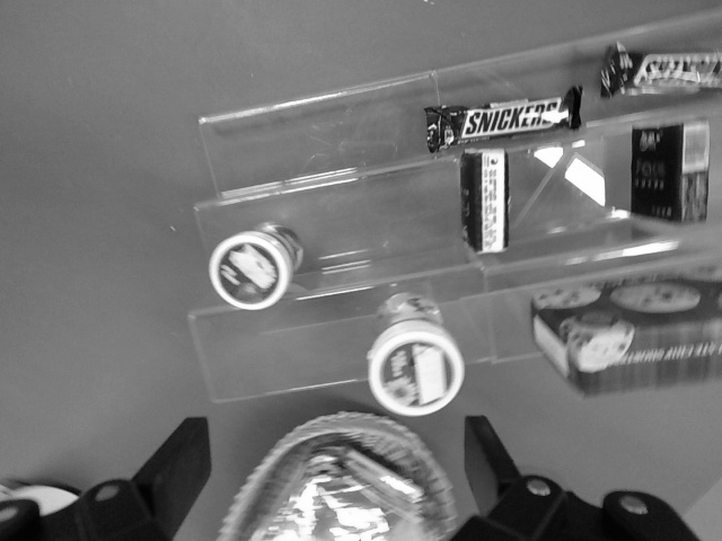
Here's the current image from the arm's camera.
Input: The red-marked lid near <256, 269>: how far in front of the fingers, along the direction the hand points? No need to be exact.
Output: approximately 15cm
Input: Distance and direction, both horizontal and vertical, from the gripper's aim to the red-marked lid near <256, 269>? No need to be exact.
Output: left by 7cm, then up by 3cm
